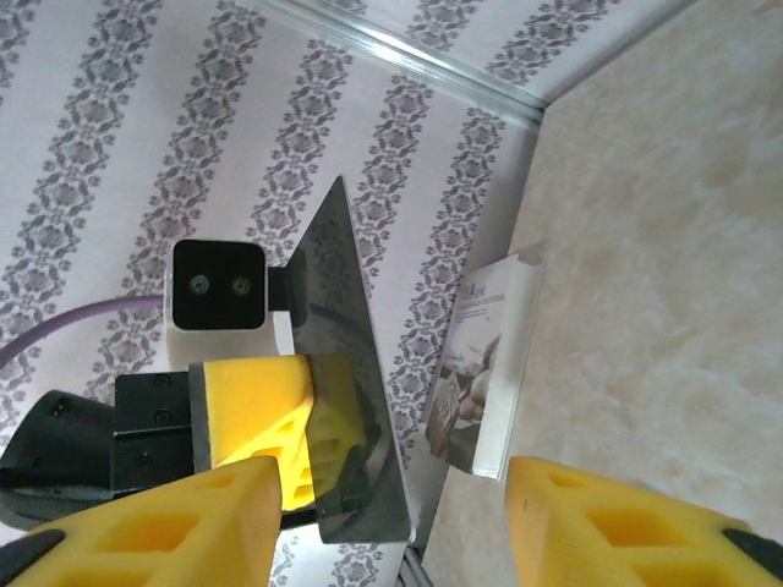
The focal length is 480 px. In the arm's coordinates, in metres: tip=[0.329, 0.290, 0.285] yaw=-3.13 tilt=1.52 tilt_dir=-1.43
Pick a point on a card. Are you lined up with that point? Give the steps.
Card: pixel (350, 405)
Going straight down, the gripper lands at: (403, 482)
Error right in the image: about -0.010 m
Error up in the image: about 0.026 m
Image right, in the arm's axes = (cos(yaw), sin(yaw)) = (cos(-3.13), sin(-3.13)) = (-1.000, -0.012)
Image up, in the arm's axes = (-sin(yaw), cos(yaw)) = (0.012, -1.000)
Move = error right * image right + error up * image up = -0.010 * (-1.000, -0.012) + 0.026 * (0.012, -1.000) = (0.010, -0.026) m
Target = tip + move = (0.329, 0.290) + (0.010, -0.026) = (0.339, 0.264) m
Distance to move = sqrt(0.010^2 + (-0.026)^2) = 0.028 m
Lined up (within 0.02 m)? 0.028 >= 0.02, so no
